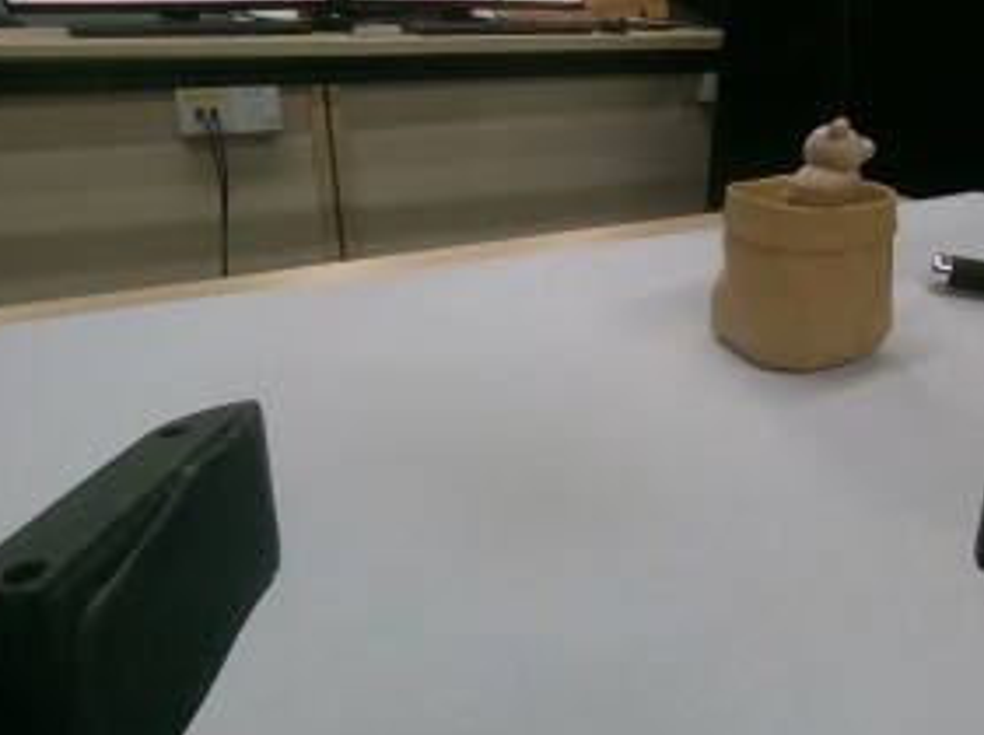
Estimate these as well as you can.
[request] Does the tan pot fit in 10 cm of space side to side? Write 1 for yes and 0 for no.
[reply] 1
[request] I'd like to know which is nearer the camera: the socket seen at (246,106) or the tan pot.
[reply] The tan pot sits closer.
